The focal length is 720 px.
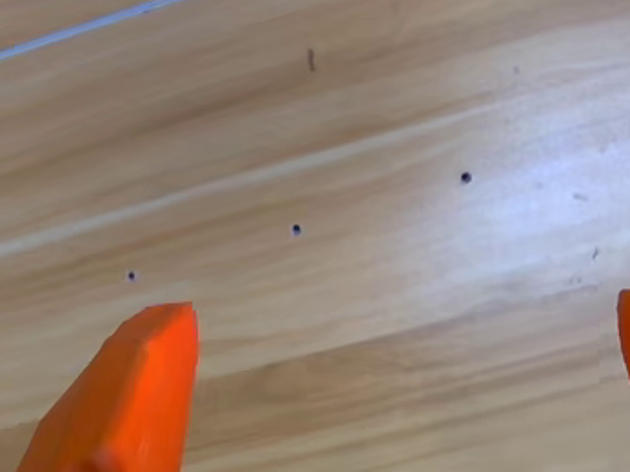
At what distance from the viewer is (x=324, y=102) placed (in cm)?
26.3

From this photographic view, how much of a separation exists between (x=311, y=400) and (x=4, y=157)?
0.154 meters

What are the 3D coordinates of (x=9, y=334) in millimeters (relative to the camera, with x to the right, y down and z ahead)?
(-127, 42, 304)

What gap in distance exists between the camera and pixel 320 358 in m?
0.293

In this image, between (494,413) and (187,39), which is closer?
(187,39)

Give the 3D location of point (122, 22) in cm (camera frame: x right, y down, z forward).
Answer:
(-6.8, -7.5, 26.3)

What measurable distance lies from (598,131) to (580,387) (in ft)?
0.344

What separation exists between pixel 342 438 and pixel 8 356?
14.5cm

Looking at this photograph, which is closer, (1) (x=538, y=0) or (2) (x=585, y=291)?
(1) (x=538, y=0)

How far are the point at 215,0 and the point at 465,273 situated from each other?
0.445 feet

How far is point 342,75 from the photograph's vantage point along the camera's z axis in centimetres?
26.0

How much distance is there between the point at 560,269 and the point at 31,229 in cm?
20.8

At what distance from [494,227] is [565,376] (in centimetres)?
7.1

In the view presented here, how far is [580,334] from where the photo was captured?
10.95 inches

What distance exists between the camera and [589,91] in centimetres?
25.2

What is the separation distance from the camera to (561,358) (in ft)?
0.925

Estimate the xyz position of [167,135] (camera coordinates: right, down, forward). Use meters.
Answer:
(-0.054, -0.037, 0.273)

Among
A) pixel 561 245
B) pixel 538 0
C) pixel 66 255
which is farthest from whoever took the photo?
pixel 66 255

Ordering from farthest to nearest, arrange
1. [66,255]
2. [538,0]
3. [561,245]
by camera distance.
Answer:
[66,255] → [561,245] → [538,0]

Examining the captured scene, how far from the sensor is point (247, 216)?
27.9 centimetres

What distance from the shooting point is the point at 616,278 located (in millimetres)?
270

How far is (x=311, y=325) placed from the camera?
11.38 inches
